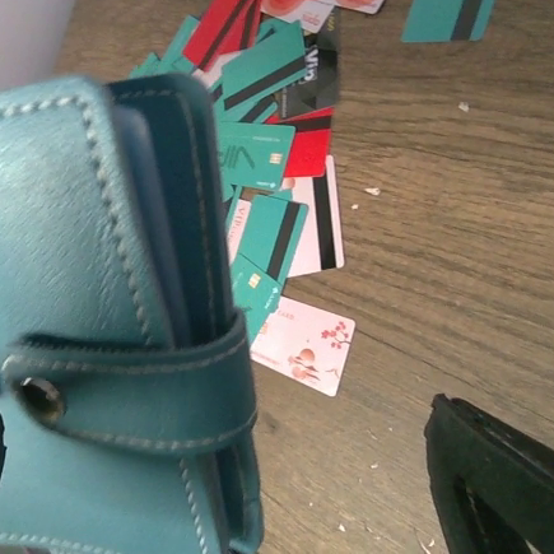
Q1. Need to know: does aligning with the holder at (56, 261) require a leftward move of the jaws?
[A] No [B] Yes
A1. B

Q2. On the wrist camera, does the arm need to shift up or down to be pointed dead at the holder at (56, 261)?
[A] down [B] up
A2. B

